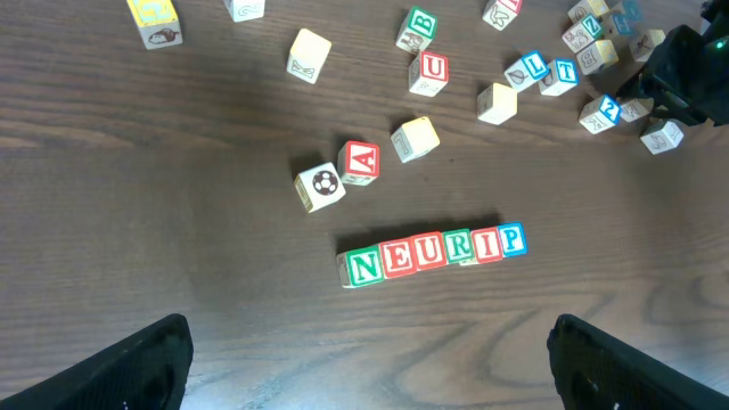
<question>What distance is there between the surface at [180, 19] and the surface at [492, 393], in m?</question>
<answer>0.444 metres</answer>
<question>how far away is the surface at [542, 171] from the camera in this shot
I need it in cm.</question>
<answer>42.4 centimetres</answer>
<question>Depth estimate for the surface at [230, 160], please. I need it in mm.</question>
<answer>312 millimetres</answer>
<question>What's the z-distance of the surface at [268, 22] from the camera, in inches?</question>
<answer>13.8 inches</answer>
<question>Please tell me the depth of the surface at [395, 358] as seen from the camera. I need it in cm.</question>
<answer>32.3 centimetres</answer>
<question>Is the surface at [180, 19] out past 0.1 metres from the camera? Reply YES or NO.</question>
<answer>YES</answer>
